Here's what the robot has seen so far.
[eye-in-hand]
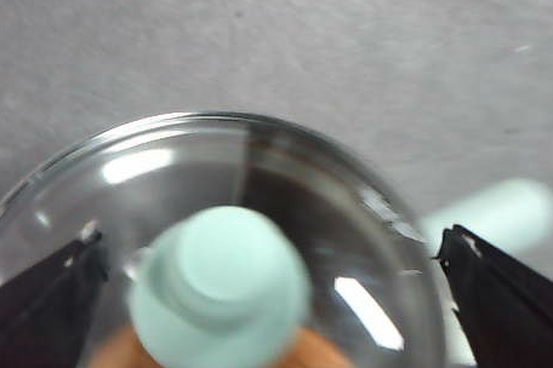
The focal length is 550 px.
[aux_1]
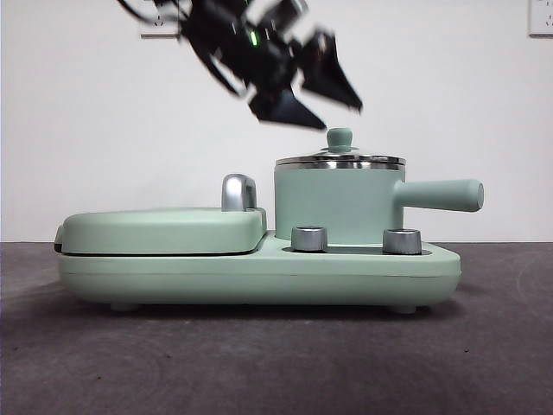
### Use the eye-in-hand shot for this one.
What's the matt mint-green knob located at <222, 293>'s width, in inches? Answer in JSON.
{"result_in": 1.9}

